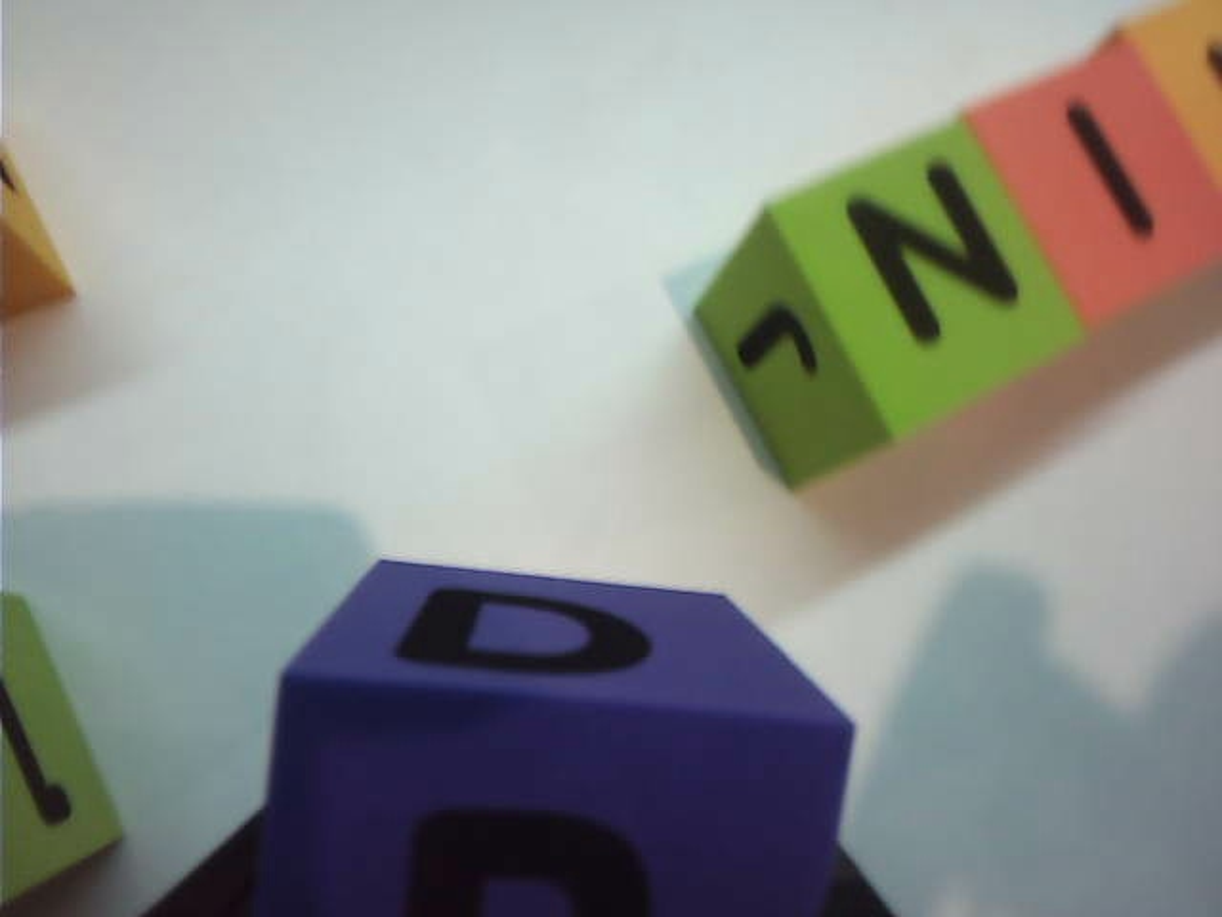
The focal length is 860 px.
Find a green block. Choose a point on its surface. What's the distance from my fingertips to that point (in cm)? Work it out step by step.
Where the fingertips would meet: at (542, 808), depth ≈ 9.5 cm
Green block: at (898, 367), depth ≈ 16.2 cm
Ahead = object depth − fingertip depth = 16.2 − 9.5 = 6.7 cm
Right of the fingertips ≈ 6.0 cm
Down from the fingertips ≈ -5.5 cm
Total distance = √(ahead² + right² + down²) = √(6.7² + 6.0² + (-5.5)²) = 10.5 cm
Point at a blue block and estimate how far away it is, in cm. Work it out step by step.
Pixel: (506, 746)
Opposite edges: (275, 739), (850, 739)
Size in pixels = 850 − 275 = 575 px
Physical size ≈ 4.8 cm
Distance = focal length × physical size ÷ size in pixels = 860 × 4.8 ÷ 575 = 7.2 cm
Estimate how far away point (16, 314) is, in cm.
17.9
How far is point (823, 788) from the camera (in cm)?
7.7
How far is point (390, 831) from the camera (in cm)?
7.2
